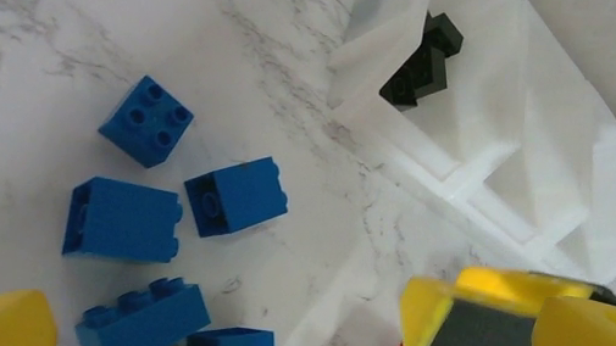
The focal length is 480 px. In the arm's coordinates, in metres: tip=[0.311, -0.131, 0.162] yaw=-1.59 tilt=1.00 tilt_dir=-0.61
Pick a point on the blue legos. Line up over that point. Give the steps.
Blue legos: pixel (126, 221)
Going straight down, the gripper lands at: (67, 304)
Error right in the picture ≈ 0.010 m
Error up in the picture ≈ 0.035 m
Picture right, in the arm's axes = (cos(yaw), sin(yaw)) = (cos(-1.59), sin(-1.59)) = (-0.019, -1.000)
Picture up, in the arm's axes = (-sin(yaw), cos(yaw)) = (1.000, -0.019)
Move = error right · picture right + error up · picture up = 0.010 · (-0.019, -1.000) + 0.035 · (1.000, -0.019) = (0.035, -0.011) m
Goal = tip + move = (0.311, -0.131) + (0.035, -0.011) = (0.346, -0.142) m
Length of the move = √(0.035² + (-0.011)²) = 0.037 m
Lined up to begin with (within 0.02 m)? 0.037 ≥ 0.02, so no
